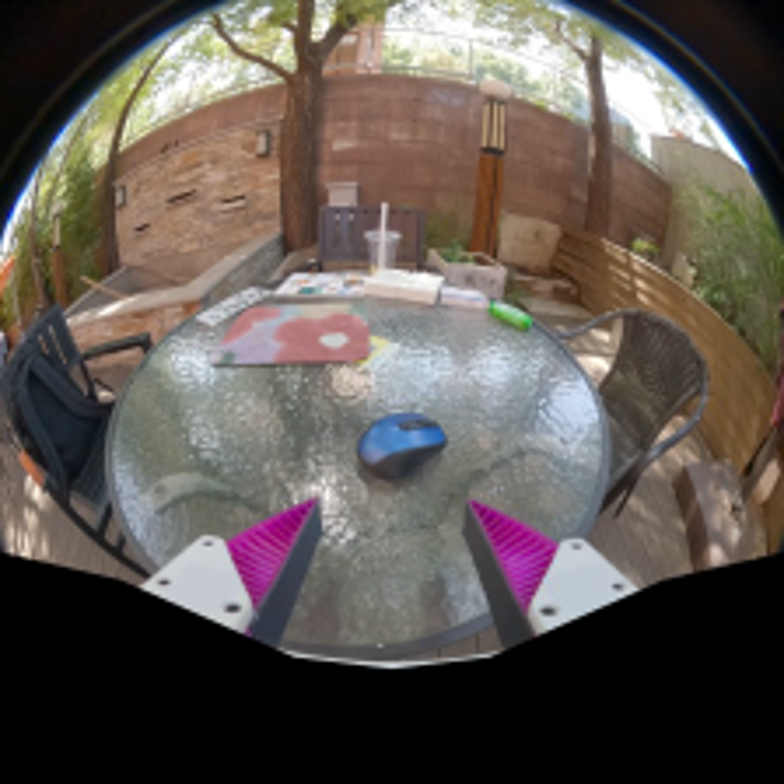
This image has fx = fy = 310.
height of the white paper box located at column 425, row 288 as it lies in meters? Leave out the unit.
0.035

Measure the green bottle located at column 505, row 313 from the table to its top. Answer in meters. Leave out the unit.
0.025

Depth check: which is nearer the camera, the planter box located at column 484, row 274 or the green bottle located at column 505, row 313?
green bottle

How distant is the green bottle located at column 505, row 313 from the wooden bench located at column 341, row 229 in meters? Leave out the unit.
0.974

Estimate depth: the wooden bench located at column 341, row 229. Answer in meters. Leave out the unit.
1.219

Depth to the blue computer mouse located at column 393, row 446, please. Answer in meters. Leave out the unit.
0.279

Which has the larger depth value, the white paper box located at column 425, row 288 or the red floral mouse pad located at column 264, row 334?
white paper box

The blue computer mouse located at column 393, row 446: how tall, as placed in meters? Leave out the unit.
0.031

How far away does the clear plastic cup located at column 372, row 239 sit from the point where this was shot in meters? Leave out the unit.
0.670

